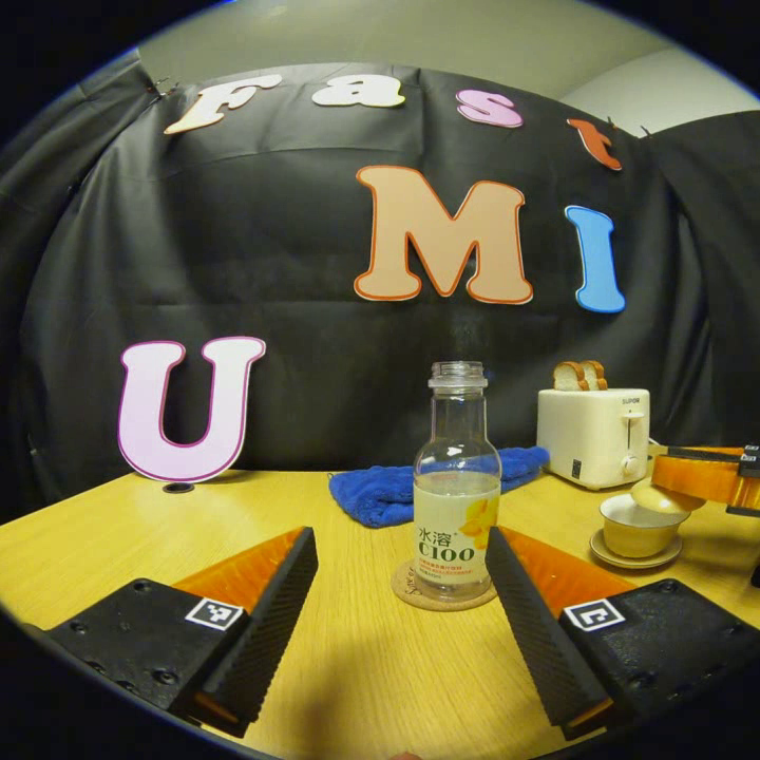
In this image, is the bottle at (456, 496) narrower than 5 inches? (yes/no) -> Yes.
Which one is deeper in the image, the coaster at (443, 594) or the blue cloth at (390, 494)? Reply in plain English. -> Depth comparison of the blue cloth at (390, 494) and the coaster at (443, 594): the farther is the blue cloth.
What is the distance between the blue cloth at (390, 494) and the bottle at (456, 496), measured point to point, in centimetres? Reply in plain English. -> The distance separating the blue cloth at (390, 494) and the bottle at (456, 496) is roughly 20.4 centimetres.
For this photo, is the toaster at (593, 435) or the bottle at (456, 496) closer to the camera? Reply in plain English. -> In the depth comparison of the toaster at (593, 435) and the bottle at (456, 496), the closer one is the bottle.
